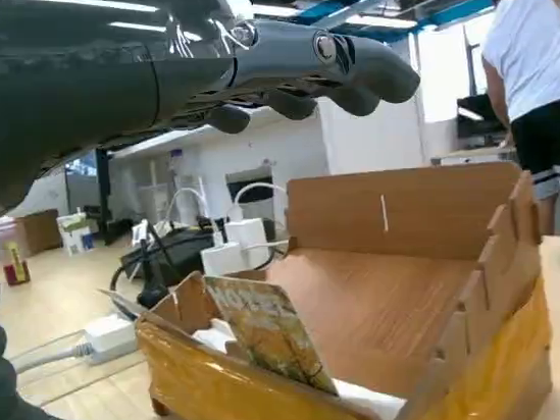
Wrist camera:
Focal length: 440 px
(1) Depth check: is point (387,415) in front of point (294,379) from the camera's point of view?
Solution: yep
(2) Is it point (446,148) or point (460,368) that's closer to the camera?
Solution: point (460,368)
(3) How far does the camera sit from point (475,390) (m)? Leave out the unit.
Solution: 0.183
